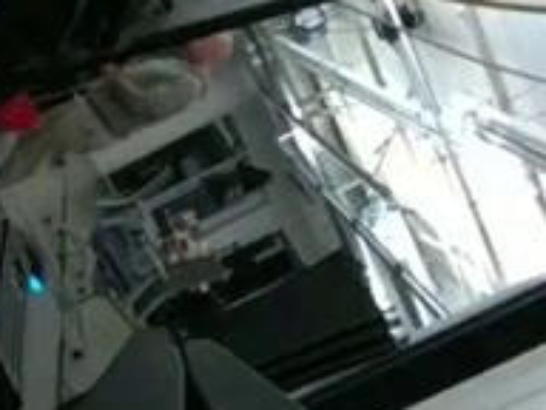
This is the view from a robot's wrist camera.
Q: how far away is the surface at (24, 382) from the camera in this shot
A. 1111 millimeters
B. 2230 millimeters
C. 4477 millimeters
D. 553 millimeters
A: A
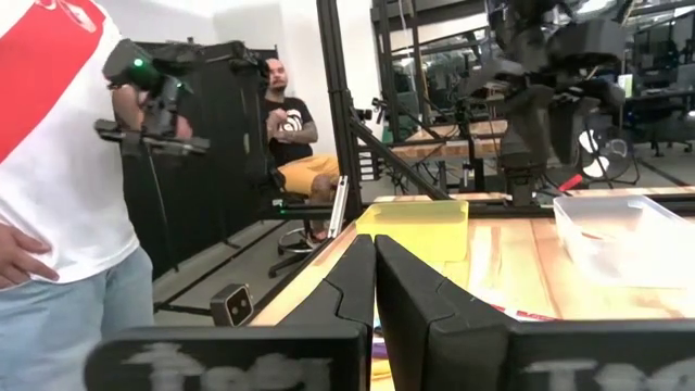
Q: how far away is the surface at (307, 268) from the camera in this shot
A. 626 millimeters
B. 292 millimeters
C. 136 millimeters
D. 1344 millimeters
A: A
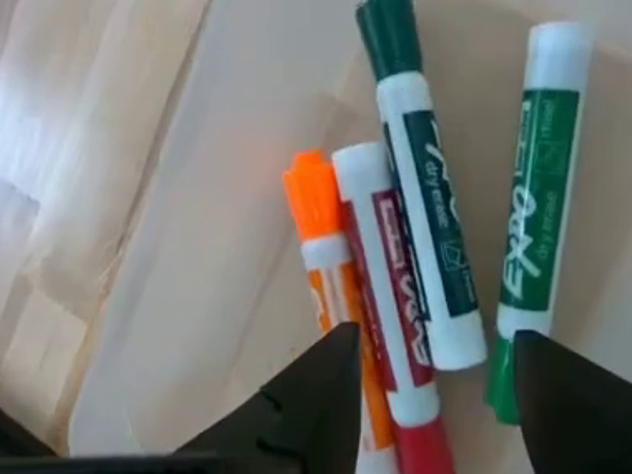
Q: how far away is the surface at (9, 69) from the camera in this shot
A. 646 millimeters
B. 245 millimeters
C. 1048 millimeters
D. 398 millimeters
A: B
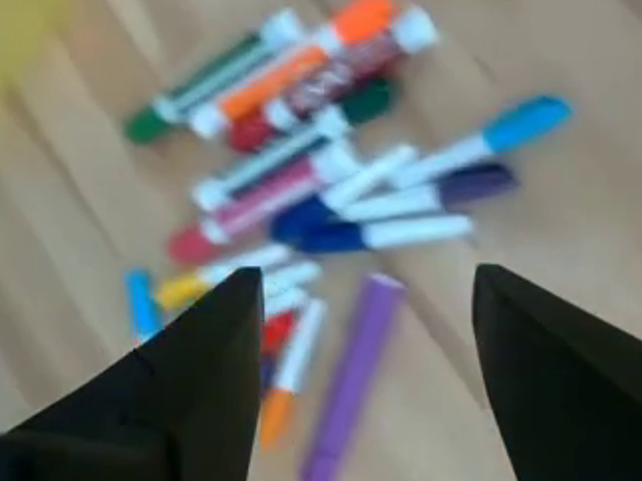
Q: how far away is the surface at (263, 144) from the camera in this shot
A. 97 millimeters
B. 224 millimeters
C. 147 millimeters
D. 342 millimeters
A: D
